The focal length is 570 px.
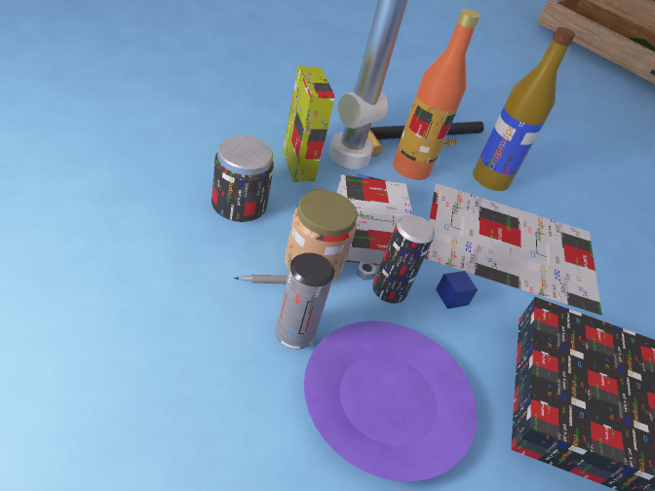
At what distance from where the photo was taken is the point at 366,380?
73.2cm

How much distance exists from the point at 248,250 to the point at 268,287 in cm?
7.6

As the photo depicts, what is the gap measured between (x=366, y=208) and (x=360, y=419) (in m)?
0.358

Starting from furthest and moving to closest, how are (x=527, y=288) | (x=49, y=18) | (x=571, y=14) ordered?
(x=571, y=14)
(x=49, y=18)
(x=527, y=288)

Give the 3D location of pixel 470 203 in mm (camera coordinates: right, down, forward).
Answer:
(261, -77, 1051)

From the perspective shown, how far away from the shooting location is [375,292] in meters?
0.837

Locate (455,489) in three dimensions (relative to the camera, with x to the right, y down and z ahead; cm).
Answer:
(14.7, 27.9, 65.8)

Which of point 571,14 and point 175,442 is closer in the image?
point 175,442

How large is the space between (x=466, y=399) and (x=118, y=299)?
0.466 m

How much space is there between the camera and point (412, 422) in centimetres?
70.3

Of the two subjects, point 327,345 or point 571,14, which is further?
point 571,14

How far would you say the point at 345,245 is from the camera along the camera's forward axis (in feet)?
2.594

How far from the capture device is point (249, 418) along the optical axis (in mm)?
668

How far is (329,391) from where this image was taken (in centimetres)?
70.5

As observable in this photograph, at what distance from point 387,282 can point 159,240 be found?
33.5 centimetres

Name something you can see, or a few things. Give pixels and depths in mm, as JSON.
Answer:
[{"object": "plate", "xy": [390, 400], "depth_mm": 718}, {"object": "jar", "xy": [323, 228], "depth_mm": 757}, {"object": "can", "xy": [403, 258], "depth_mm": 770}]

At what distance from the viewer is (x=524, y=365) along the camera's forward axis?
2.518ft

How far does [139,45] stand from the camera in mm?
1209
